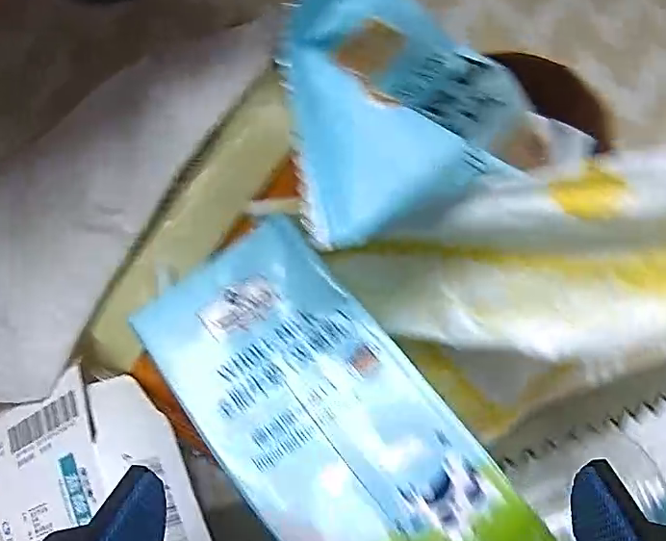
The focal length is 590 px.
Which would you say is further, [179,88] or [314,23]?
[179,88]

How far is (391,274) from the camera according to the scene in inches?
5.49

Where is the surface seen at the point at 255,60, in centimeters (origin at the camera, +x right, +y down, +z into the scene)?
(-2.4, -6.3, 16.9)

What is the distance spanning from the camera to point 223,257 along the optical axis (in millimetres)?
144

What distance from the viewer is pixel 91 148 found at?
16.3 centimetres

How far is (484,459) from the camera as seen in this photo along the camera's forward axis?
4.85 inches

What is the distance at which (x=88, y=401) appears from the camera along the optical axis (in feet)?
0.538

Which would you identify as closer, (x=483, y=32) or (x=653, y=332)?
(x=653, y=332)

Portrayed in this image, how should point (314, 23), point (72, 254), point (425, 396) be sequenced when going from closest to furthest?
point (314, 23) → point (425, 396) → point (72, 254)

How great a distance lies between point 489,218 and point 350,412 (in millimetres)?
52

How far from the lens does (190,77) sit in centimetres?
16.4

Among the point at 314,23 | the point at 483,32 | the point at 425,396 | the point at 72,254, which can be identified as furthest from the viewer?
the point at 483,32

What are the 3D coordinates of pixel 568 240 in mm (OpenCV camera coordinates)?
(48, -7, 116)

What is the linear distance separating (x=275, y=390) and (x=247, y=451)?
0.050 ft

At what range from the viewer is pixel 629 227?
0.107 metres

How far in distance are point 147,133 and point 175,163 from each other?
0.042ft

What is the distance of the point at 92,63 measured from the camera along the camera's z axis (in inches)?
7.49

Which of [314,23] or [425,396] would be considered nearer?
[314,23]

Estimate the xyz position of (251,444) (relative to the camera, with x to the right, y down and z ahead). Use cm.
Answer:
(-1.8, 3.8, 12.6)

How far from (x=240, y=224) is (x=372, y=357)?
56mm

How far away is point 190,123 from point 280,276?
55 millimetres

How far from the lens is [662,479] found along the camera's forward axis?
0.222 m

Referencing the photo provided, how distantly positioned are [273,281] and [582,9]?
18.5 centimetres
